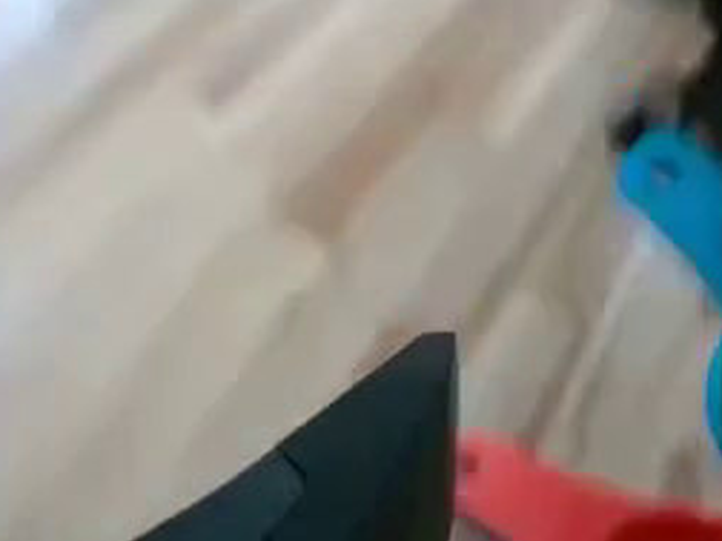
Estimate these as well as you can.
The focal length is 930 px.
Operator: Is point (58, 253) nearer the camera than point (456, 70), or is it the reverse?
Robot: point (58, 253)
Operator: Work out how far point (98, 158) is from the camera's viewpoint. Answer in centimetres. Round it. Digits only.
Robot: 47
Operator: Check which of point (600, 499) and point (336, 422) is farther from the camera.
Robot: point (600, 499)
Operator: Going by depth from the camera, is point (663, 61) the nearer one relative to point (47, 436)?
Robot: No
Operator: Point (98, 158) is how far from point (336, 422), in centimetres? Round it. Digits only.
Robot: 41
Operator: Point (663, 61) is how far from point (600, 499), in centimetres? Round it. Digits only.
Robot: 35
